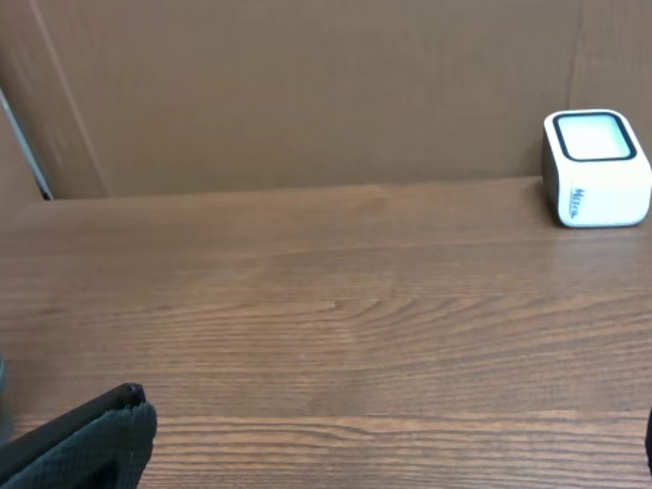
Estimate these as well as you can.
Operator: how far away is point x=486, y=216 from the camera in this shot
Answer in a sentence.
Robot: The camera sees point x=486, y=216 at a depth of 0.504m.
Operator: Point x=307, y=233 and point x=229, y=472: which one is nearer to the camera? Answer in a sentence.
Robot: When point x=307, y=233 and point x=229, y=472 are compared by distance to the camera, the closer is point x=229, y=472.
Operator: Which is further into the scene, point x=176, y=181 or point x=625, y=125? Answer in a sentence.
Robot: Between point x=176, y=181 and point x=625, y=125, the more distant from the lens is point x=176, y=181.
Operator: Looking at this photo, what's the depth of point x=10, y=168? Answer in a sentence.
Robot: From the lens, point x=10, y=168 is about 0.717m away.
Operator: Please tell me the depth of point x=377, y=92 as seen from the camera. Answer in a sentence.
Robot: Measured from the camera, point x=377, y=92 is 0.580m away.
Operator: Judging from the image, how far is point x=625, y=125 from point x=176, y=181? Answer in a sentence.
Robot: The segment joining point x=625, y=125 and point x=176, y=181 has a length of 0.579m.
